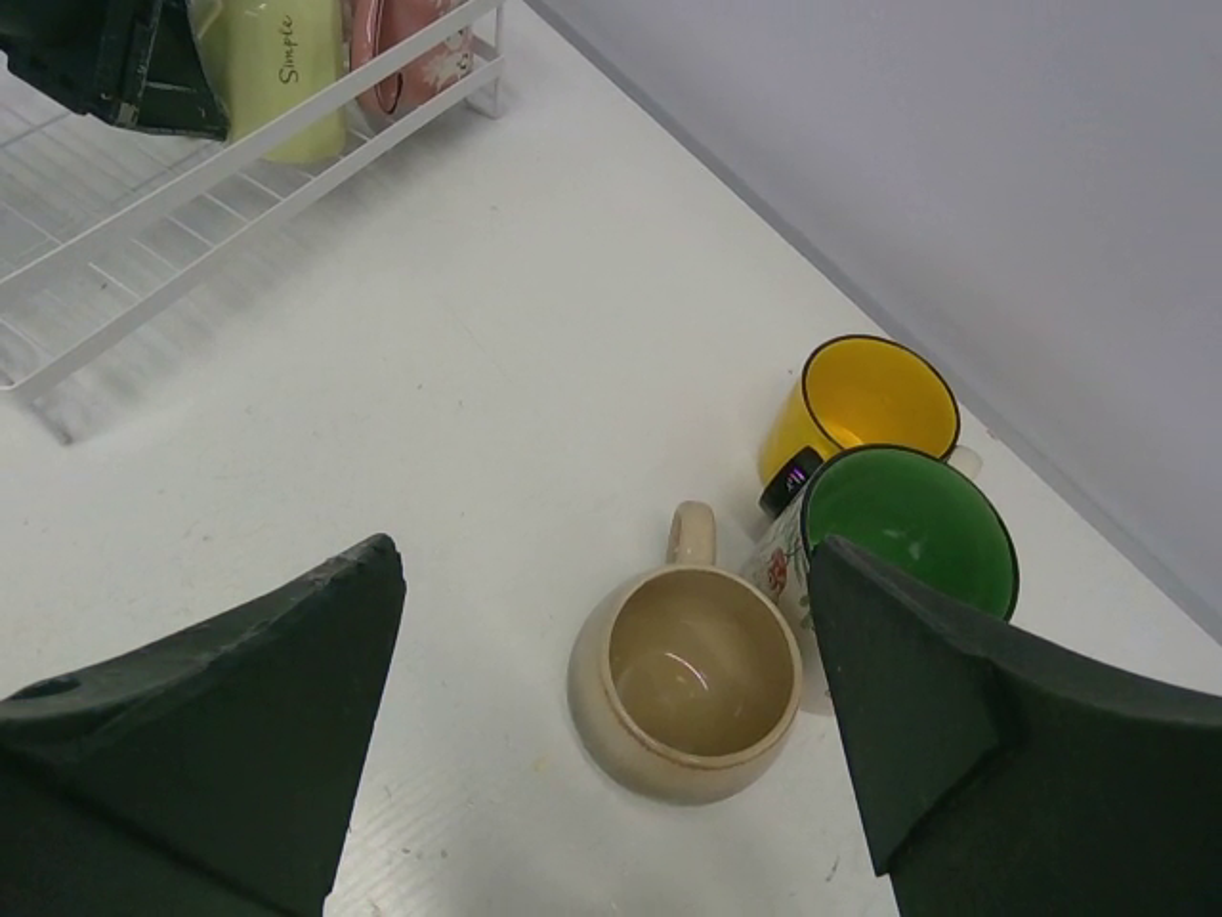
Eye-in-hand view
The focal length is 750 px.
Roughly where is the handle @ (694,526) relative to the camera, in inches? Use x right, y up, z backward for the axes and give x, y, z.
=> (1.5, -1.2, -13.9)
